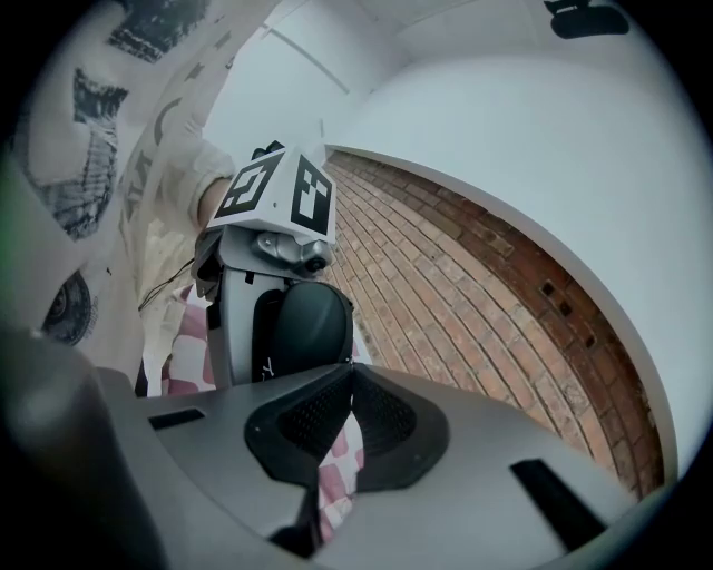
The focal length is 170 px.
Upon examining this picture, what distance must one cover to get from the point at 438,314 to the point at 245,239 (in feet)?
1.850

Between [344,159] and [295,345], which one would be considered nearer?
[295,345]

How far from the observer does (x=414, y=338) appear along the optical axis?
553 millimetres

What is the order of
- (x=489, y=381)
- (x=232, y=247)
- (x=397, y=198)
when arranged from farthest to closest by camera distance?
(x=397, y=198) → (x=489, y=381) → (x=232, y=247)

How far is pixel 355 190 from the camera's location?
42.96 inches

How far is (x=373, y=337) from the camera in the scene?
663mm

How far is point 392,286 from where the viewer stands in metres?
0.678

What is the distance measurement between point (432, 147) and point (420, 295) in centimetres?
62.2

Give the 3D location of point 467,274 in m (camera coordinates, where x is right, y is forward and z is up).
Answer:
(0.368, 0.499, 0.031)

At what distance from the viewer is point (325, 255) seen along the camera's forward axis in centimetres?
14.6

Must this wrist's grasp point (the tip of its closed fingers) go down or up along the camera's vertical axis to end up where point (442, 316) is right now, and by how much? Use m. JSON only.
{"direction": "down", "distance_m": 0.056}

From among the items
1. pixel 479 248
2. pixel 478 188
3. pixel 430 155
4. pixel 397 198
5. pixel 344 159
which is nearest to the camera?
pixel 478 188

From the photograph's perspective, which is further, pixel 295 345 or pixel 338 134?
pixel 338 134

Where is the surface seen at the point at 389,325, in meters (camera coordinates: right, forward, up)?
(0.127, 0.634, -0.163)

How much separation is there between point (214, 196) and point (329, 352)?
0.614 feet

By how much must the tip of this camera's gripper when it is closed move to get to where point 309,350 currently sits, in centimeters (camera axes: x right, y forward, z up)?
(-2.6, 0.6, 0.6)

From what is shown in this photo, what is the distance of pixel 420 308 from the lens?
574mm

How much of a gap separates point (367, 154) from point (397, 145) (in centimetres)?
34.0

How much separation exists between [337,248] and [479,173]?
31.67 inches

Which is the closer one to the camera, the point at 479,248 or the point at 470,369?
the point at 470,369

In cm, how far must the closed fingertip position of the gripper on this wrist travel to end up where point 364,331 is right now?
61.4

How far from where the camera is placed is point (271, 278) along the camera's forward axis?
0.130m

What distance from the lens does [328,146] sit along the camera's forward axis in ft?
5.246

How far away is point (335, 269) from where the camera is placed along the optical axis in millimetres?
956

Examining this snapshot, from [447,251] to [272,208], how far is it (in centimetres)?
61.1

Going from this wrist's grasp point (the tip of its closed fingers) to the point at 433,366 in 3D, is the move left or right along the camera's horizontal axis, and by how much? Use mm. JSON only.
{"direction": "right", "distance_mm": 255}

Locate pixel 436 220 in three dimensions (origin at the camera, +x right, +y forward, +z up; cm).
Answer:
(32.7, 63.1, 25.8)
